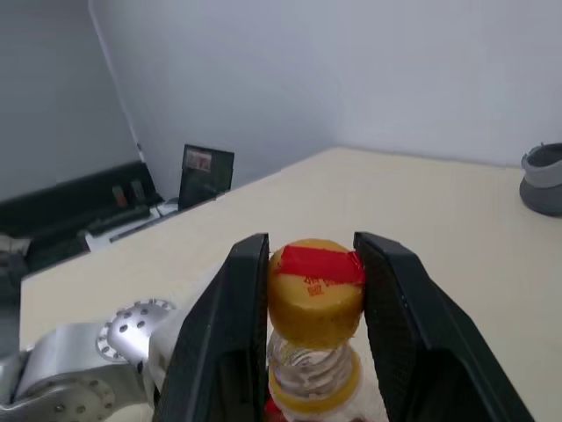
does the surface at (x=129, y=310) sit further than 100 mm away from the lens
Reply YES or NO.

YES.

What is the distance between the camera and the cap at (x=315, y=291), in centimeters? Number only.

8.3

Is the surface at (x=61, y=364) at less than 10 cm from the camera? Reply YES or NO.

NO.

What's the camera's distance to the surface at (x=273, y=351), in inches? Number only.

4.5

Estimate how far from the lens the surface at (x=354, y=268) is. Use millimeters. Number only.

88

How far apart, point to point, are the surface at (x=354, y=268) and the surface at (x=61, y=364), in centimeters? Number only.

21.4

